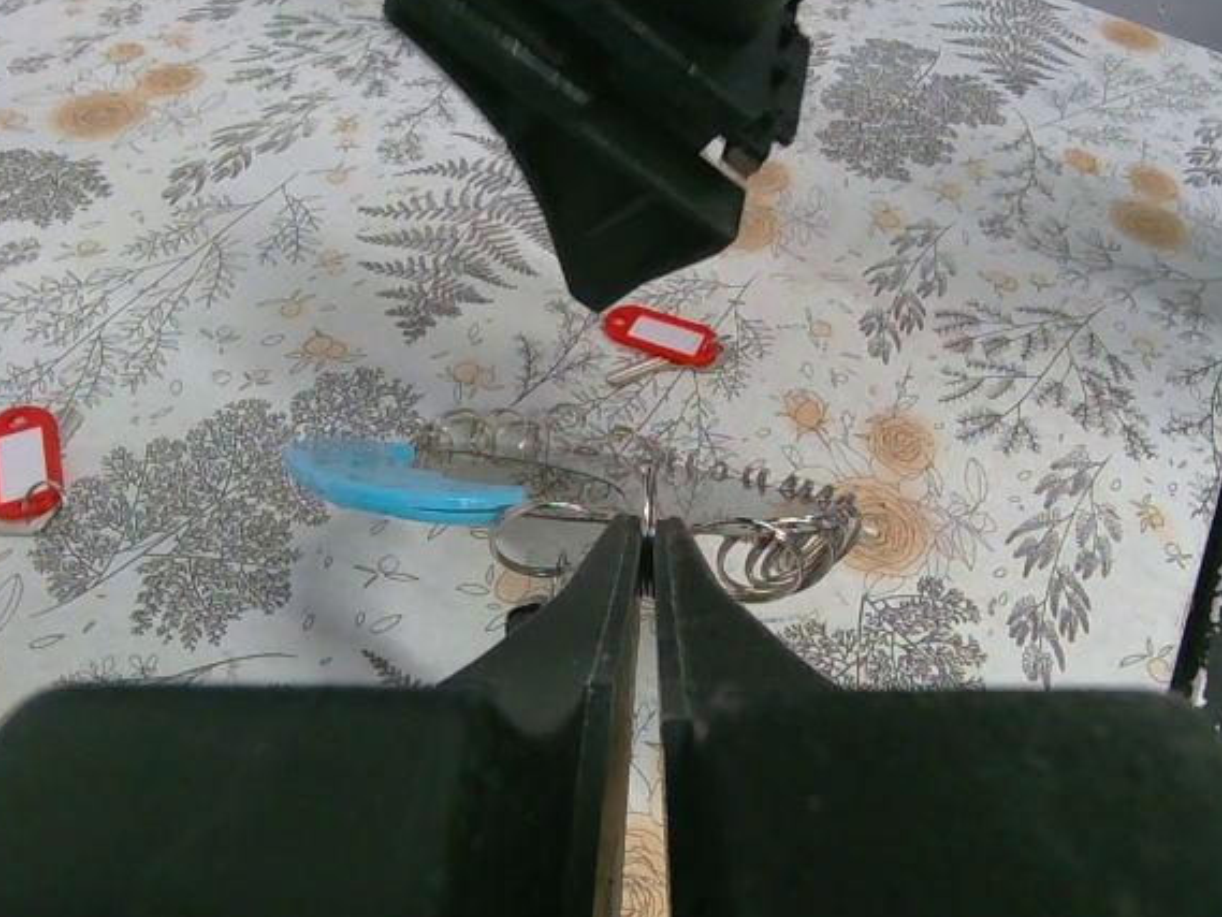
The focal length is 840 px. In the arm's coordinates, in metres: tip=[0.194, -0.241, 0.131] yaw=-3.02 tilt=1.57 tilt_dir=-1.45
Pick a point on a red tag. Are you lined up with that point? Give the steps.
Red tag: at (22, 447)
Spot straight below the gripper: (609, 758)
Gap right in the image ≈ -0.205 m
Gap up in the image ≈ 0.094 m
Image right, in the arm's axes = (cos(yaw), sin(yaw)) = (cos(-3.02), sin(-3.02)) = (-0.993, -0.121)
Image up, in the arm's axes = (-sin(yaw), cos(yaw)) = (0.121, -0.993)
Move = gap right × image right + gap up × image up = -0.205 × (-0.993, -0.121) + 0.094 × (0.121, -0.993) = (0.215, -0.069) m
New position = tip + move = (0.194, -0.241) + (0.215, -0.069) = (0.409, -0.310) m
Length of the move = √(0.215² + (-0.069)²) = 0.226 m
Lined up (within 0.02 m)? 0.226 ≥ 0.02, so no
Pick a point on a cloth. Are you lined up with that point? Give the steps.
Cloth: at (256, 235)
Spot straight below the gripper: (609, 758)
Gap right in the image ≈ -0.164 m
Gap up in the image ≈ 0.215 m
Image right, in the arm's axes = (cos(yaw), sin(yaw)) = (cos(-3.02), sin(-3.02)) = (-0.993, -0.121)
Image up, in the arm's axes = (-sin(yaw), cos(yaw)) = (0.121, -0.993)
Move = gap right × image right + gap up × image up = -0.164 × (-0.993, -0.121) + 0.215 × (0.121, -0.993) = (0.189, -0.194) m
New position = tip + move = (0.194, -0.241) + (0.189, -0.194) = (0.383, -0.435) m
Length of the move = √(0.189² + (-0.194)²) = 0.271 m
Lined up (within 0.02 m)? 0.271 ≥ 0.02, so no
